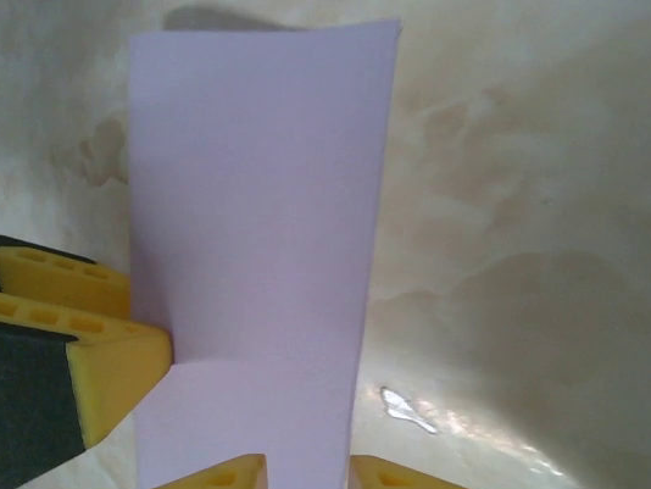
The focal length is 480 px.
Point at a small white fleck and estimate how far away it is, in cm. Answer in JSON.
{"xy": [404, 411], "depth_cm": 12.0}
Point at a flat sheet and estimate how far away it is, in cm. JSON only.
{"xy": [257, 207], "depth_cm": 14.2}
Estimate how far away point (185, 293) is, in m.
0.166
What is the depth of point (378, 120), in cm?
11.2
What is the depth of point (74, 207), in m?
0.227
